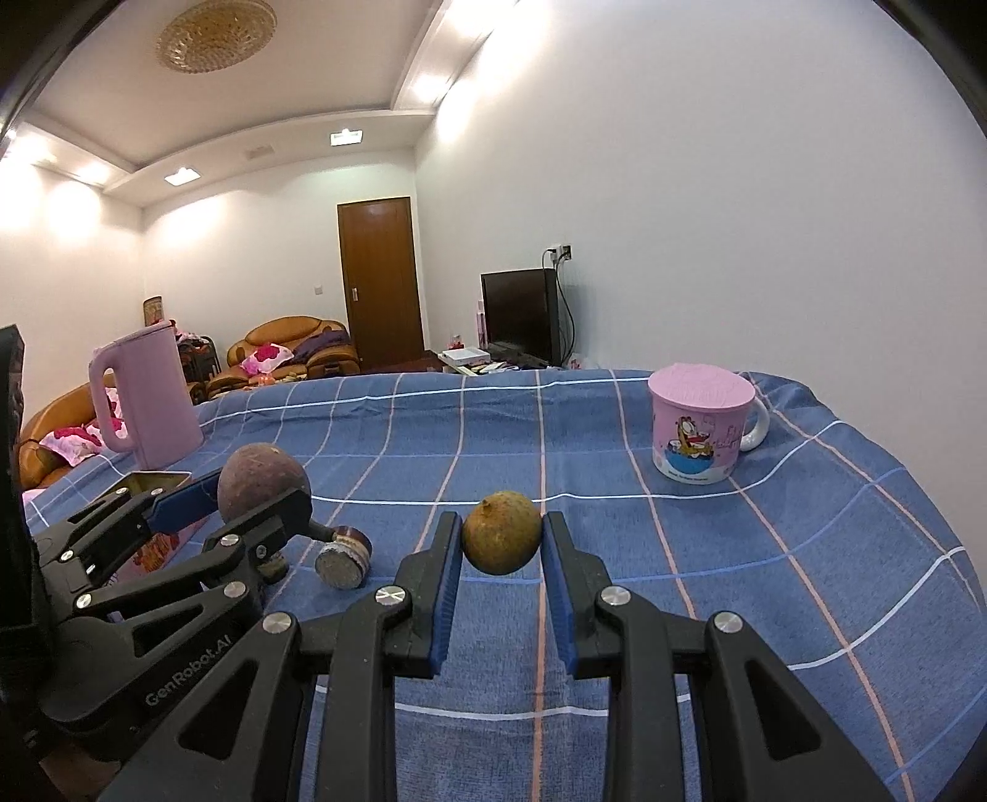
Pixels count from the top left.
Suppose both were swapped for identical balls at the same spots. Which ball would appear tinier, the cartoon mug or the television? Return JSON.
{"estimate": "the television"}
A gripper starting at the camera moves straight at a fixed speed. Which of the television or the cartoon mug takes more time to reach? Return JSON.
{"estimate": "the television"}
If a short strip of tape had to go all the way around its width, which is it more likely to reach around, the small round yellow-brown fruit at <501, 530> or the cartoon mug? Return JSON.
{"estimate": "the small round yellow-brown fruit"}
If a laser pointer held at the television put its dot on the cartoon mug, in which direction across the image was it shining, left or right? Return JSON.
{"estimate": "right"}
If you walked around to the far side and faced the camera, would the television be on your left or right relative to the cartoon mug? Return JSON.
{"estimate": "right"}
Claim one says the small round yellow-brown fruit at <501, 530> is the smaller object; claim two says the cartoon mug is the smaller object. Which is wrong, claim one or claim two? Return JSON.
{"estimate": "claim two"}
